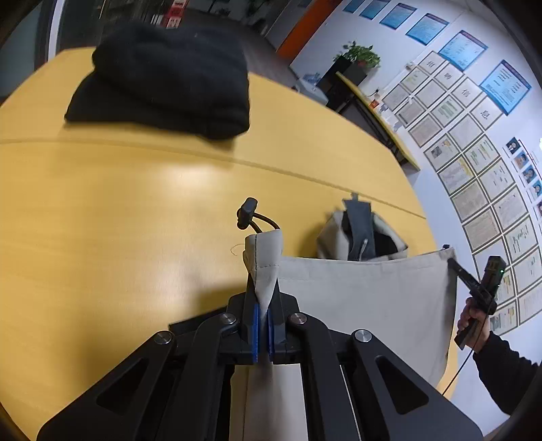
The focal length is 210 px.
Between point x=118, y=371 and point x=102, y=168, how much farther out is the latter in centimetres?
=> ~14.4 centimetres
Need depth of point x=381, y=120 from the camera. Give it in centimetres.
=> ~149.5 centimetres
Distance of point x=191, y=68 from the lens in centimetres?
=> ~21.0 centimetres
Tell me whether point x=362, y=323 is closer to the camera than point x=321, y=109. True or false?
=> true
From this vantage point, how far off is point x=99, y=169 in centimetres?
=> ~18.3 centimetres
Give me the direct distance from point x=381, y=120 to point x=321, y=109. Give it in centimetres.
=> ~136.2 centimetres
